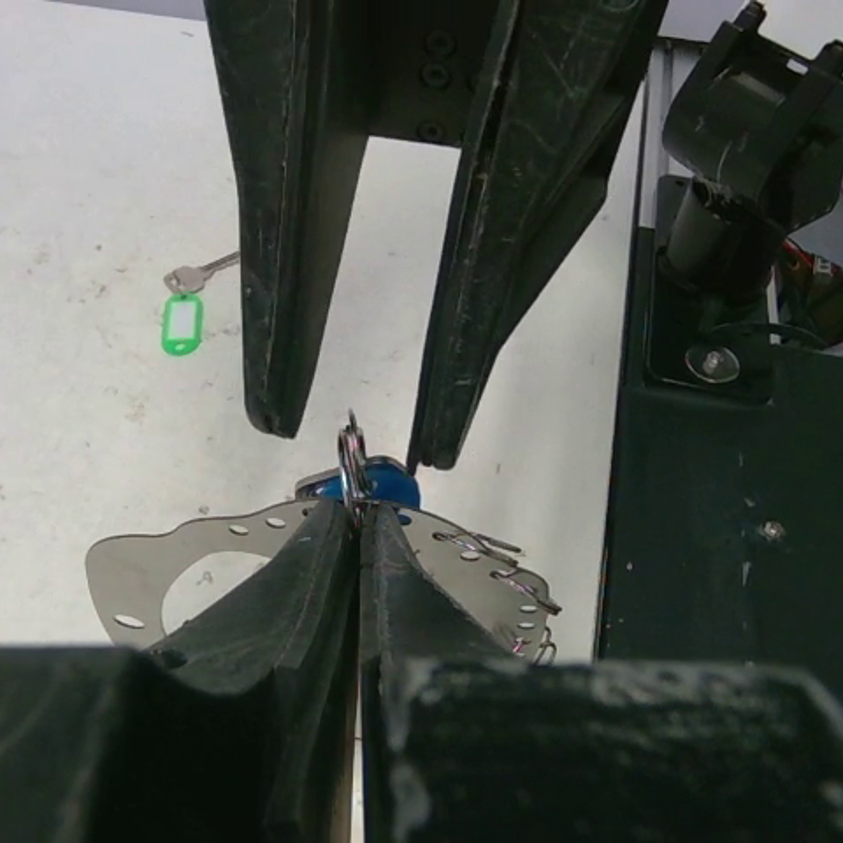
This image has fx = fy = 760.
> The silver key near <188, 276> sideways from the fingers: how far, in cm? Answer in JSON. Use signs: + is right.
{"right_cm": -12.2}
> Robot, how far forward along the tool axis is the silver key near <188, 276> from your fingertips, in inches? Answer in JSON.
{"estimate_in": 11.7}
